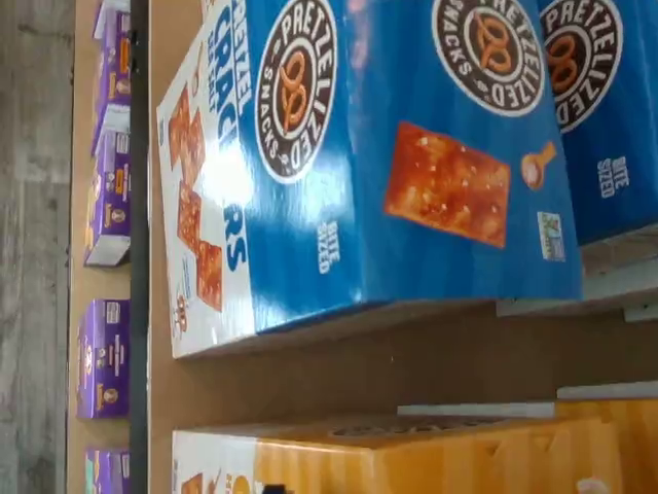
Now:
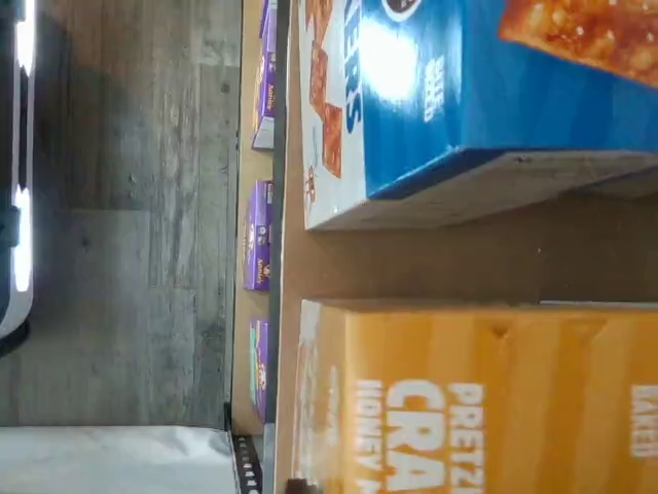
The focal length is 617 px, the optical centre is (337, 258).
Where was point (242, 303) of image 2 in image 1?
[75, 433]
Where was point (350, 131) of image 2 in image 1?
[232, 269]
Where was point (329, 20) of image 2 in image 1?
[202, 167]
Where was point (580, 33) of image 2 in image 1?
[444, 208]
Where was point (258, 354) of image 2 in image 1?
[98, 490]
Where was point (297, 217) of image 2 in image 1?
[165, 347]
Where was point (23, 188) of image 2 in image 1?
out of view
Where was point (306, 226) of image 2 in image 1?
[175, 355]
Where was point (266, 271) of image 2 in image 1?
[107, 396]
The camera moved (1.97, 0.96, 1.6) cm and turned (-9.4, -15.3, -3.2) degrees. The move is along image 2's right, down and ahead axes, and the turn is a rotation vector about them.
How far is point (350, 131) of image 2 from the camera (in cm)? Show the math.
Match in image 1: (232, 269)
Lens distortion: small
Corrected for the turn = (232, 269) rotated by (9.4, 15.3, 3.2) degrees = (400, 166)
Shift in x = 400 − 350 = 50 px
Pixels from centre = 400 − 337 = 63 px
Depth = (focal length × move right − pixels from centre × move ahead) ÷ shift = (617 × 1.97 − 63 × 1.6) ÷ 50 = (1215.49 − 100.8) ÷ 50 = 1114.69 ÷ 50 = 22.3 cm
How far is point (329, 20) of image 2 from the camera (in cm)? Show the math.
Match in image 1: (202, 167)
Lens distortion: small
Corrected for the turn = (202, 167) rotated by (9.4, 15.3, 3.2) degrees = (375, 60)
Shift in x = 375 − 329 = 46 px
Pixels from centre = 375 − 337 = 38 px
Depth = (focal length × move right − pixels from centre × move ahead) ÷ shift = (617 × 1.97 − 38 × 1.6) ÷ 46 = (1215.49 − 60.8) ÷ 46 = 1154.69 ÷ 46 = 25.1 cm
